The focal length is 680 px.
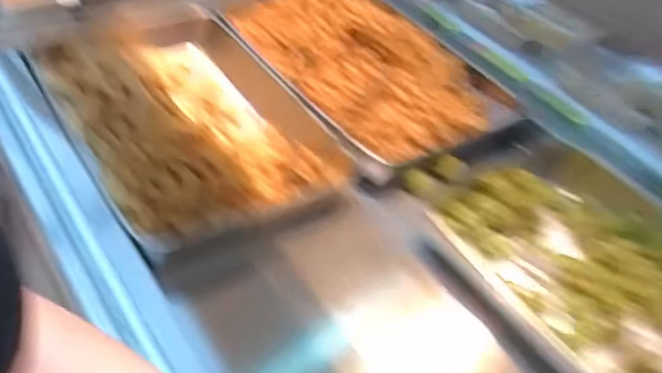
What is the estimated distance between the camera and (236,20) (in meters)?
1.092

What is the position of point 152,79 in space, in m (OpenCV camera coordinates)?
(-0.253, -0.151, 0.931)

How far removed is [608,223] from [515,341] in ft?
0.913

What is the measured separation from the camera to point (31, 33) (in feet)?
3.015

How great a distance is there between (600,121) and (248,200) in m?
0.590

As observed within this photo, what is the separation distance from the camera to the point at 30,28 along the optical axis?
94.2 cm

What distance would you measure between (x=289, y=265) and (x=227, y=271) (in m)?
0.074

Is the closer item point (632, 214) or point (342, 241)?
point (342, 241)

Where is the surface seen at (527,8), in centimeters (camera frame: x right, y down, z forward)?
(30.4, -28.7, 114.9)

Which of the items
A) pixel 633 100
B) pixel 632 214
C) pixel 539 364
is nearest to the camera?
pixel 539 364

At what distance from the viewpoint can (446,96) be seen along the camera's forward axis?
3.406 ft

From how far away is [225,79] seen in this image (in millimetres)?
1015

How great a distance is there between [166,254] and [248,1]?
53.7cm

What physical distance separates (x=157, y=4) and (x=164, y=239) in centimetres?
46.4

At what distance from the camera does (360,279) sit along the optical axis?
82.6 centimetres

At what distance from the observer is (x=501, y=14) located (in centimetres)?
117.4

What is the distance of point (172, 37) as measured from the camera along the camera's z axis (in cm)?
102.1

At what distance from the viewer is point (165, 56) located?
1.015 meters

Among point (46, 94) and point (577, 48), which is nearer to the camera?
point (46, 94)

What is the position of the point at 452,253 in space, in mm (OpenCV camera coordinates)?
(131, 73, 829)

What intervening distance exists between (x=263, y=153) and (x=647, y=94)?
1.892ft

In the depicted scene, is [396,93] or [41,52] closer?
[41,52]

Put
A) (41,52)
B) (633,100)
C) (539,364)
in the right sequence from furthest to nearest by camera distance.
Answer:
(633,100) → (41,52) → (539,364)
